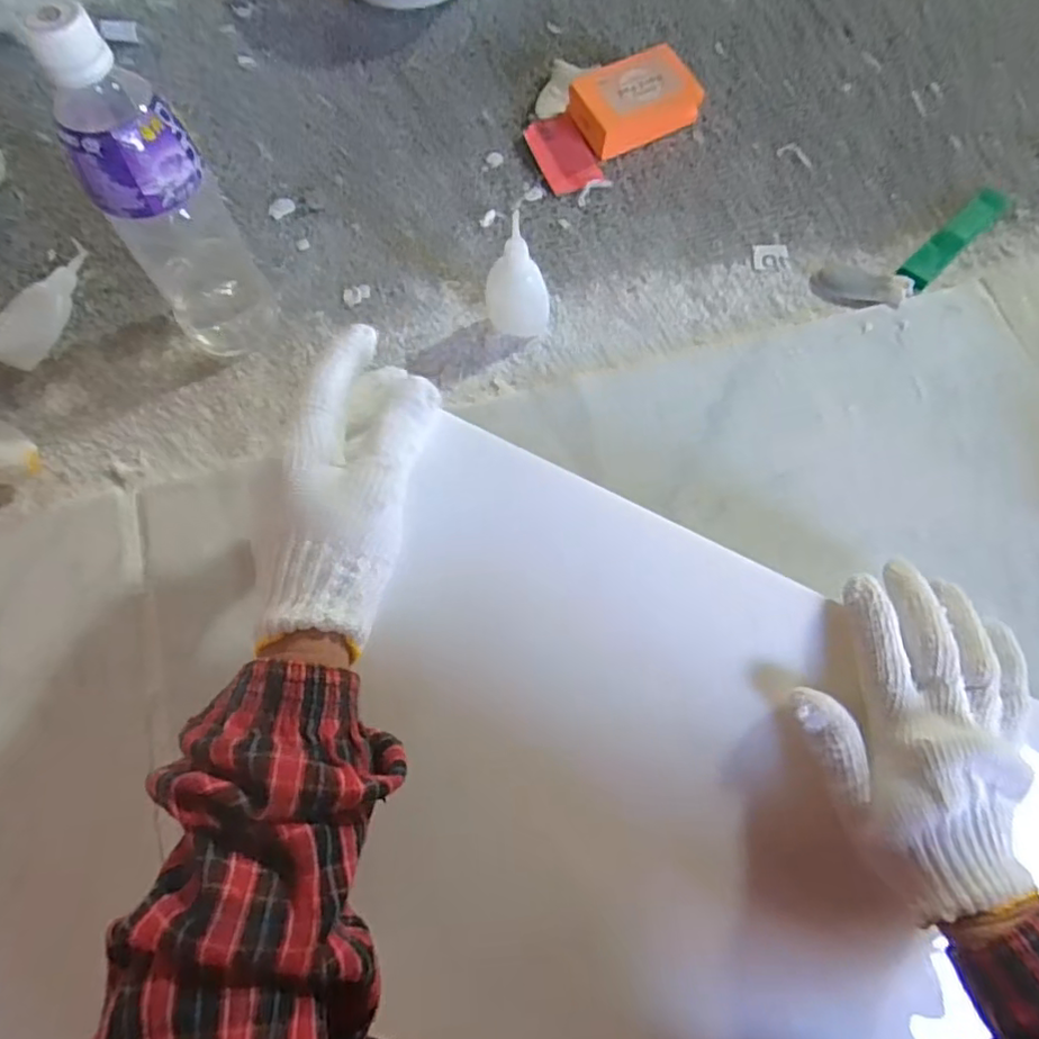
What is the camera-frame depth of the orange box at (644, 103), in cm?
53.9
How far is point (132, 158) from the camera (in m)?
0.358
